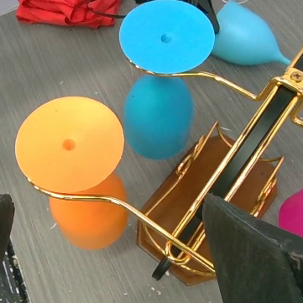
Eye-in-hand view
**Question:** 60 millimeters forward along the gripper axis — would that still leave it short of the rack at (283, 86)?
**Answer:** yes

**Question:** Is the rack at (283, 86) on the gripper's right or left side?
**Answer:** right

